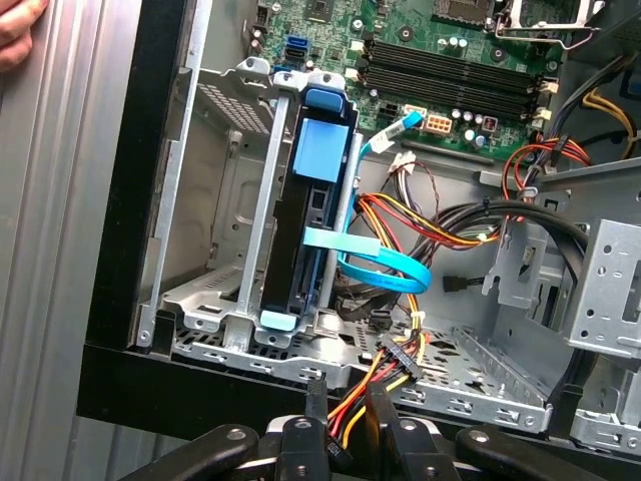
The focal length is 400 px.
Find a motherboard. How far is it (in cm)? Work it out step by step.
Location: (428, 57)
Opposite edges: (251, 40), (552, 90)
Size in the image = √((552 − 251)² + (90 − 40)²) = 305 px
Real size ≈ 23.1 cm
Depth = focal length × real size ÷ size in the image = 400 × 23.1 ÷ 305 = 30.3 cm
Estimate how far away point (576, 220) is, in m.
0.25
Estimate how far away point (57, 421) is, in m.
0.36
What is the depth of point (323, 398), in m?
0.14
